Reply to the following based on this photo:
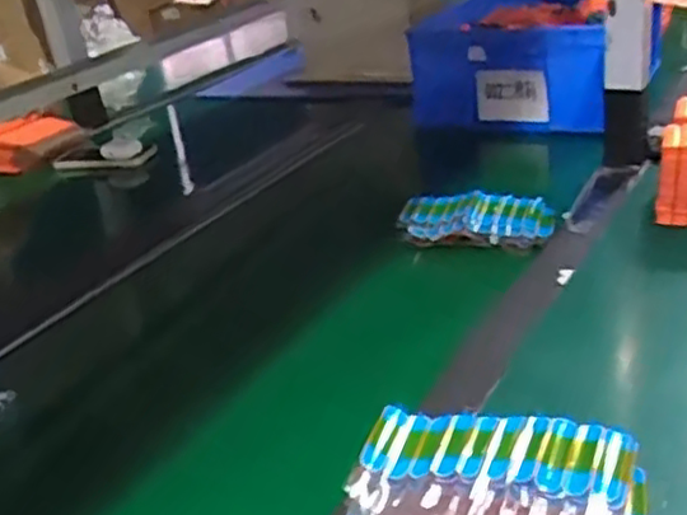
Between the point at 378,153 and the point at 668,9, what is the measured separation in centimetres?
48.3

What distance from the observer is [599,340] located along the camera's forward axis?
0.77 meters

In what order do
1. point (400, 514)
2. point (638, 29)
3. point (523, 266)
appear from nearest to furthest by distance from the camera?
1. point (400, 514)
2. point (523, 266)
3. point (638, 29)

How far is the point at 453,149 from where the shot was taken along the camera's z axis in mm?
1226

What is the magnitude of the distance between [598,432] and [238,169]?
1082 mm

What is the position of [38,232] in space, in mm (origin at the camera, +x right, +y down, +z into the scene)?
(-561, -46, 1491)

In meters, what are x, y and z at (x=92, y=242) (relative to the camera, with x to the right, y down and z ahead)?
(-0.471, -0.028, 1.514)

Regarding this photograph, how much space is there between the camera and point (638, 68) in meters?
0.96

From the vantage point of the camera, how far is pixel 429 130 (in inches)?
47.93

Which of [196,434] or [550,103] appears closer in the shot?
[196,434]

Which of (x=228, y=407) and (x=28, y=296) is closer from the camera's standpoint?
(x=228, y=407)

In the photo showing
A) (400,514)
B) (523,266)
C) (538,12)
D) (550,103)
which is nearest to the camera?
(400,514)

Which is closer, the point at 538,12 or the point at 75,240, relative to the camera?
the point at 538,12

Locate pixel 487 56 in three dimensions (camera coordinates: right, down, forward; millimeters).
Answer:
(200, -279, 1118)

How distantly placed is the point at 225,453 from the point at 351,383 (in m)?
0.15

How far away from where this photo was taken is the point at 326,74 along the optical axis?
162.5 cm

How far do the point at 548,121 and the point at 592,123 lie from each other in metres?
0.06

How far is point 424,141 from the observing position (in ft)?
4.09

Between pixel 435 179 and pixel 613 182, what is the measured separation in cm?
39.2

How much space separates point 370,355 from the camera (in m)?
0.81

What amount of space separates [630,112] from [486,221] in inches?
10.90

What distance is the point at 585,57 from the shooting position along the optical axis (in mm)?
1073

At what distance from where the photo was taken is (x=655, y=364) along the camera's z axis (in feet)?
2.50
